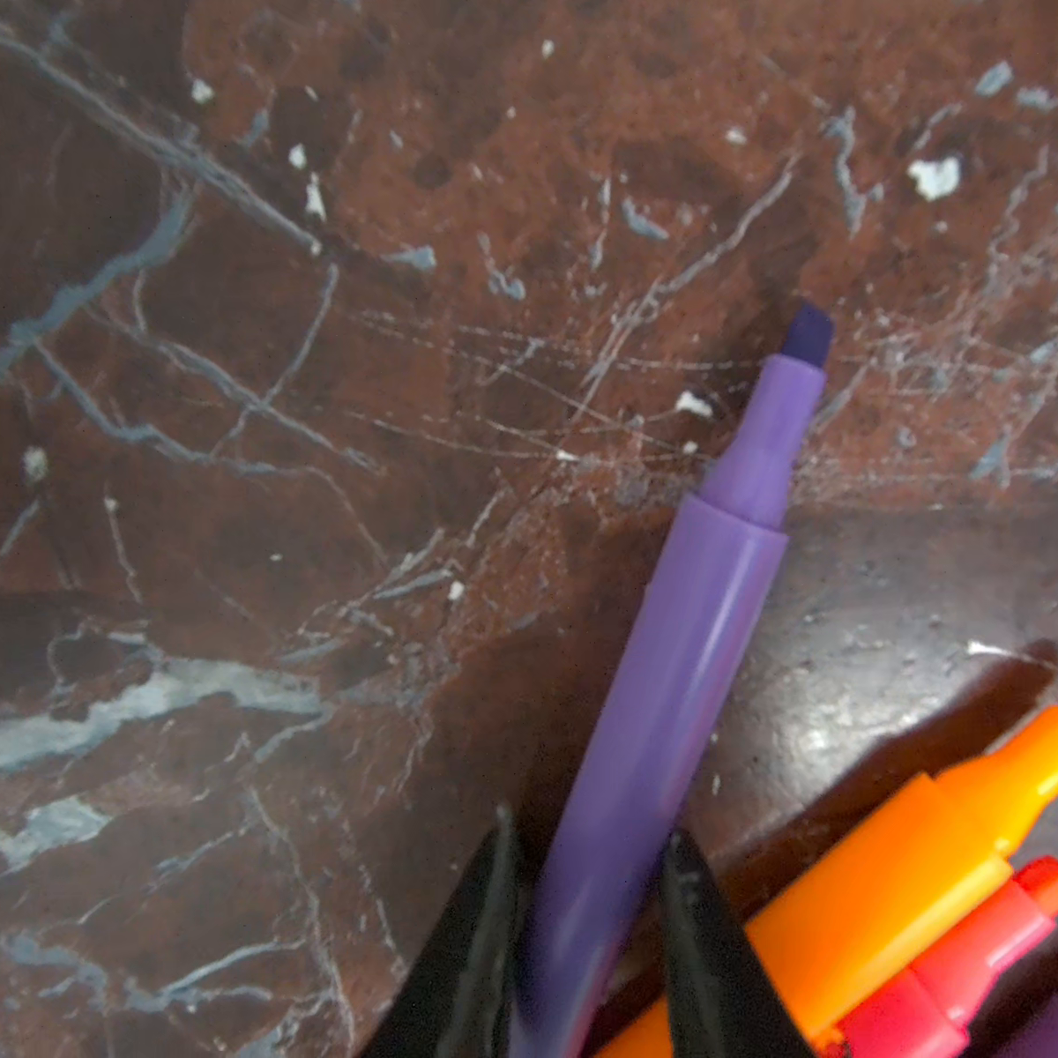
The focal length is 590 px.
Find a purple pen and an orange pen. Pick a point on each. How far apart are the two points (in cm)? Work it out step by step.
Purple pen: pixel (722, 553), depth ~ 7.5 cm
Orange pen: pixel (916, 865), depth ~ 8.4 cm
Gap in the image plane ~ 5.1 cm
Depth gap = 8.4 - 7.5 = 0.9 cm
Distance = sqrt(gap in the image plane**2 + depth gap**2) = sqrt(5.1**2 + 0.9**2) = 5.2 cm
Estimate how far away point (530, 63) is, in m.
0.080
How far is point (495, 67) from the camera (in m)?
0.080
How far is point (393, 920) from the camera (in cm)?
10.1
